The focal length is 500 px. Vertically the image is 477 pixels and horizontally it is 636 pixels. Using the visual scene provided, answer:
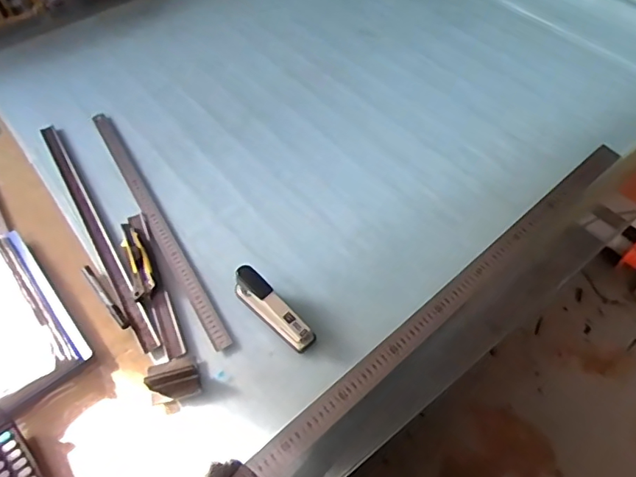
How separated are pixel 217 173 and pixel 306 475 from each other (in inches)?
21.01

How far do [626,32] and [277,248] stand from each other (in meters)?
0.989

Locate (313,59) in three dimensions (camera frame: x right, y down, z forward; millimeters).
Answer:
(-8, -373, 1051)

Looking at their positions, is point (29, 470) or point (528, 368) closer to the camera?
point (29, 470)

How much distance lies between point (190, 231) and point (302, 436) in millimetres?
400

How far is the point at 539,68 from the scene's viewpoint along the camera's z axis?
1083mm

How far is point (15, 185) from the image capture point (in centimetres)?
103.8

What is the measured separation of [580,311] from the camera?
160.6 centimetres

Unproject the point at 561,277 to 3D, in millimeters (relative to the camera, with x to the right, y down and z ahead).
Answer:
(384, 61, 796)

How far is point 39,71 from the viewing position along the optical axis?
104.4 cm

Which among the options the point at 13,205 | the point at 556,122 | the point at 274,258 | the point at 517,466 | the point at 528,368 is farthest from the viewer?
the point at 528,368

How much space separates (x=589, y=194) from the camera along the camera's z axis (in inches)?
34.63

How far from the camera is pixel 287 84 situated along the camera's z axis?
3.185 ft

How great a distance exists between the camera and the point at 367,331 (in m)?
0.735

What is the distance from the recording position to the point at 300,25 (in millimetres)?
1147

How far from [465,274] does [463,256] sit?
1.27 inches

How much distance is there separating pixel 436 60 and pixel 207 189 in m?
0.591

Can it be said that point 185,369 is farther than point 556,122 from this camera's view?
No

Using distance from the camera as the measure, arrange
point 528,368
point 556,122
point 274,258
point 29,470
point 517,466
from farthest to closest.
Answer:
1. point 528,368
2. point 517,466
3. point 556,122
4. point 274,258
5. point 29,470

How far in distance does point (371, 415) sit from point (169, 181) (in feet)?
1.757

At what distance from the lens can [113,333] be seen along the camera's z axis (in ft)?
2.507

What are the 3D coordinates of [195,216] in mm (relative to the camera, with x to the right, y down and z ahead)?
(-213, -39, 876)

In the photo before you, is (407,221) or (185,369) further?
(407,221)
